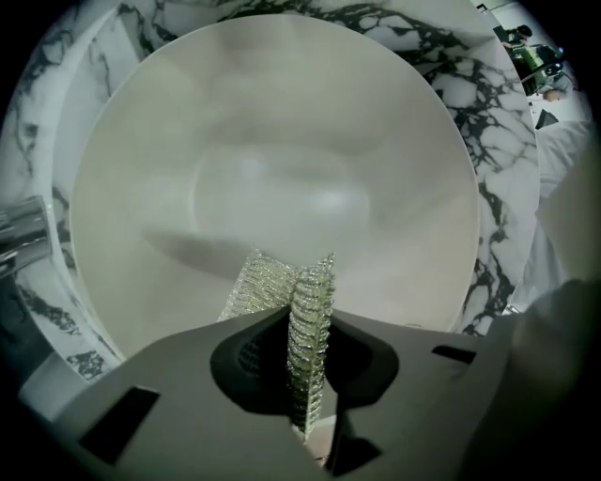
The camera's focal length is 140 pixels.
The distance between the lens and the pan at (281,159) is 13.5cm.
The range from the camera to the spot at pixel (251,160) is 13.2cm.
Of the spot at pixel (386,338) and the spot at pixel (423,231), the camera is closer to the spot at pixel (386,338).
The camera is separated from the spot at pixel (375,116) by 11.0cm.
